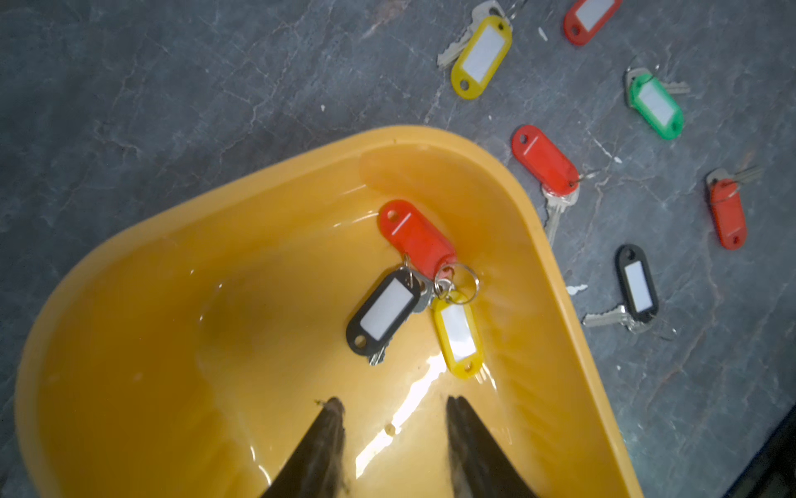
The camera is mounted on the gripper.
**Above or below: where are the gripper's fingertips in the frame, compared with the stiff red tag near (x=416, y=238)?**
Below.

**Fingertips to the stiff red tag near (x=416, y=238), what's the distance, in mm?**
80 mm.

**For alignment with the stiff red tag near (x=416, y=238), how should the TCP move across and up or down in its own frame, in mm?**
11 mm to the right, 26 mm up.

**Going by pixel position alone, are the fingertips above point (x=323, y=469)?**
Yes.

